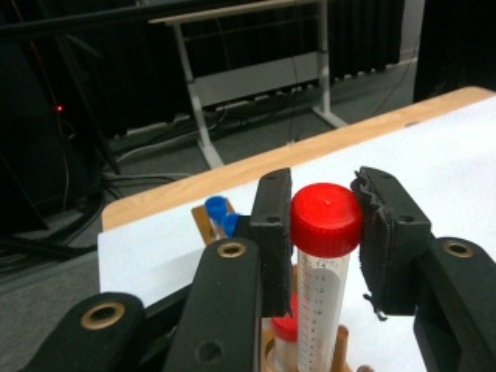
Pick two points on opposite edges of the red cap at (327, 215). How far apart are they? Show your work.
Real size ≈ 2.1 cm
Edges: (327, 183), (327, 258)
Apparent size = 258 - 183 = 75 px
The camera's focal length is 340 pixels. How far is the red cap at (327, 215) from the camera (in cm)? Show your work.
Distance from the camera = focal length · real size / apparent size = 340 · 2.1 / 75 = 9.5 cm
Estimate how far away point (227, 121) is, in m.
2.115
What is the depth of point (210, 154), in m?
1.770
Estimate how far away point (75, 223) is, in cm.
139.3
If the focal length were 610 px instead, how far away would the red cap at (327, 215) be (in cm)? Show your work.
Distance from the camera = focal length · real size / apparent size = 610 · 2.1 / 75 = 17.1 cm
